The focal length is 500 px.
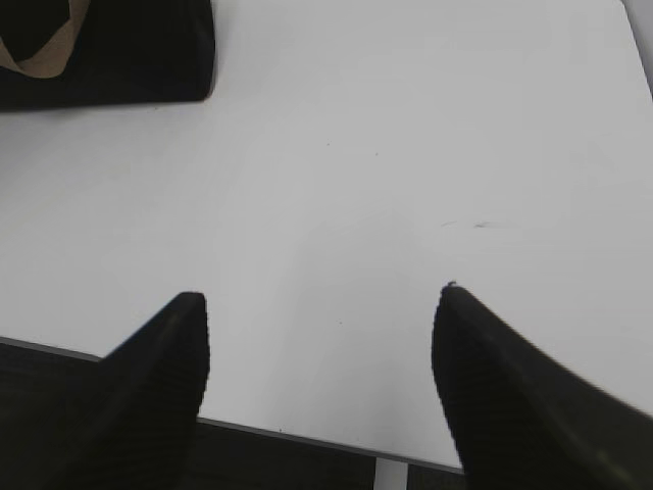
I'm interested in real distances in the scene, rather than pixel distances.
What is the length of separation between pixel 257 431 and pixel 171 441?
22.3cm

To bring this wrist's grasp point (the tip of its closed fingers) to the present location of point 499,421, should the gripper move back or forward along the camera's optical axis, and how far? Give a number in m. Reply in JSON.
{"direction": "back", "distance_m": 0.036}

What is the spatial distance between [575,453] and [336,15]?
50.1cm

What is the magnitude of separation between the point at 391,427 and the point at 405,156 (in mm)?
213

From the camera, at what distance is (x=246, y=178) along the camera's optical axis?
39.5 centimetres

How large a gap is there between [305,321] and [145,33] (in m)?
0.25

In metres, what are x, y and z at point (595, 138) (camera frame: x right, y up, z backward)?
(0.233, 0.077, -0.442)

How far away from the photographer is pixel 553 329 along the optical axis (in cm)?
34.9

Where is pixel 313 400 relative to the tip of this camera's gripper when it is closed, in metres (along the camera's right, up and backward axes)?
(-0.008, -0.083, -0.191)

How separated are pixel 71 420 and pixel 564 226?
15.44 inches

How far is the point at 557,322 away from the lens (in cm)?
35.2

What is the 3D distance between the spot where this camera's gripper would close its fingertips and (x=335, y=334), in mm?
220

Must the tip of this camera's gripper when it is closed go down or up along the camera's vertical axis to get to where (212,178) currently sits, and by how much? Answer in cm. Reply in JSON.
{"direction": "up", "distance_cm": 6.3}

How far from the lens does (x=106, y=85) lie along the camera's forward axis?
40.4 centimetres

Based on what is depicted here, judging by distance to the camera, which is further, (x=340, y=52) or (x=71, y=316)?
(x=340, y=52)

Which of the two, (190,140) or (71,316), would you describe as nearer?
(71,316)

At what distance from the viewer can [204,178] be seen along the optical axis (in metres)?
0.39

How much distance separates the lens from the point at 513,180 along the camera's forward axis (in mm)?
412

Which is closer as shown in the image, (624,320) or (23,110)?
(624,320)

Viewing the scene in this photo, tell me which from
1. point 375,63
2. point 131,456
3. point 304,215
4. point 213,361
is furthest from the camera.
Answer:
point 375,63

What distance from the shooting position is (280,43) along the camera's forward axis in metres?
0.47

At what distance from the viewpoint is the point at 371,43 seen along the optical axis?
0.48 m

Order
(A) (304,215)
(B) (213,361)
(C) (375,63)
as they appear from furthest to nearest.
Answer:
(C) (375,63) → (A) (304,215) → (B) (213,361)

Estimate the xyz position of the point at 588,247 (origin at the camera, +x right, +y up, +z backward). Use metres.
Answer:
(0.198, -0.016, -0.384)

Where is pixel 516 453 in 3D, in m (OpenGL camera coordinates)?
(0.029, -0.035, -0.078)

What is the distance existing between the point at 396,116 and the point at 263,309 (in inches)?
8.22

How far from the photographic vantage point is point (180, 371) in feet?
0.32
